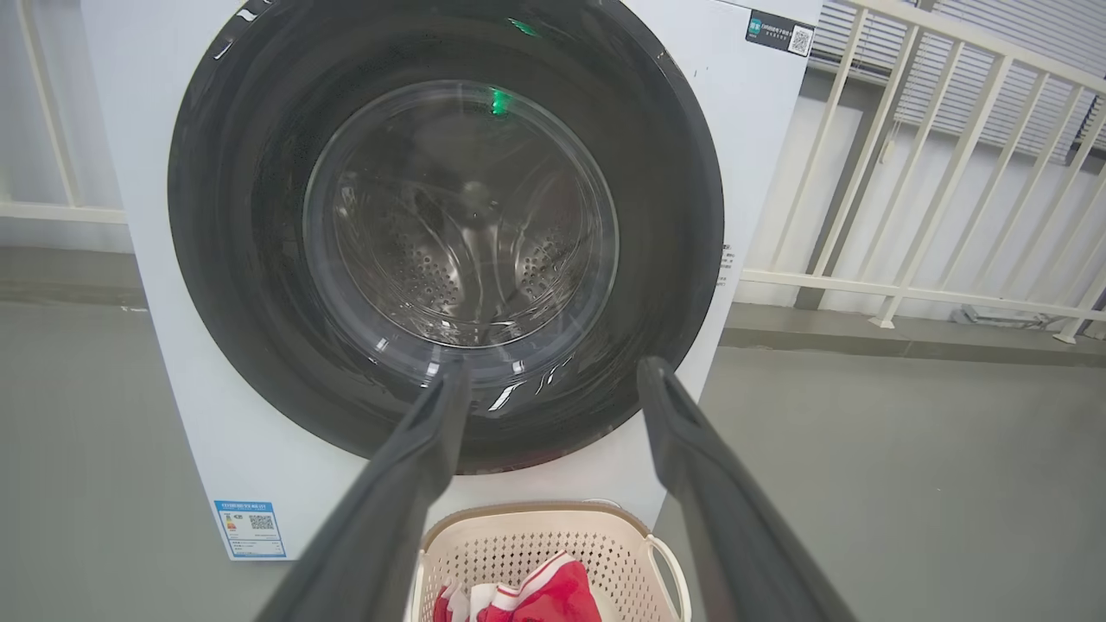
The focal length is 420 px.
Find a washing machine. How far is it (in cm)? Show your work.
Pixel: (462, 193)
Edges: (143, 279), (736, 279)
Size in the image = 736 − 143 = 593 px
True size ≈ 59.3 cm
Depth = focal length × true size / size in the image = 420 × 59.3 / 593 = 42.0 cm
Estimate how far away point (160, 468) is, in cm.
61.0
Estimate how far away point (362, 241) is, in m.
0.434
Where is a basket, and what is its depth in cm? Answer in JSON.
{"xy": [489, 542], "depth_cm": 55.5}
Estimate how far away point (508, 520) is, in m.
0.548
